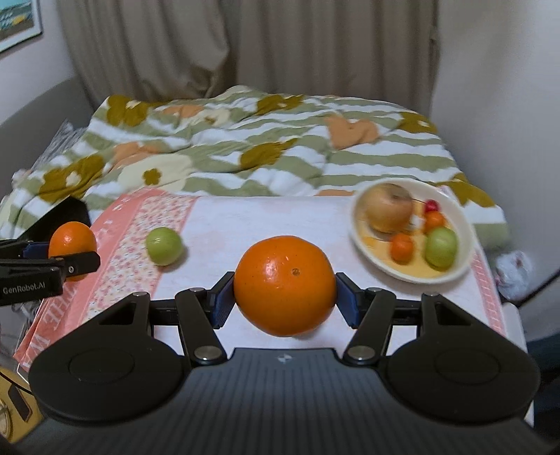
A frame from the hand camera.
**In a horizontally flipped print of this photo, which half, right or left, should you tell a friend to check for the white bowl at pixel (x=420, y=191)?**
left

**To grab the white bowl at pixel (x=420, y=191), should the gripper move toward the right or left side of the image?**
right

